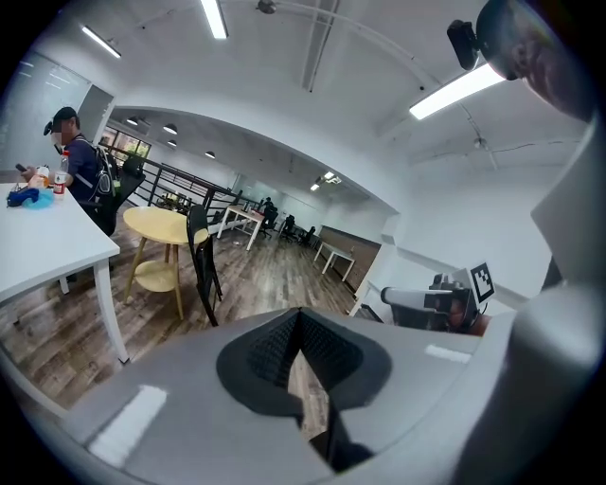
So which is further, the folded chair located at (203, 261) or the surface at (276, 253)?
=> The surface at (276, 253).
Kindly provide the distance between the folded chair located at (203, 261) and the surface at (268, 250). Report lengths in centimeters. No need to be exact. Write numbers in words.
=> Two hundred ninety-seven centimetres.
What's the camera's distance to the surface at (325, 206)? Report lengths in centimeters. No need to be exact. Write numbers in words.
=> Six hundred two centimetres.
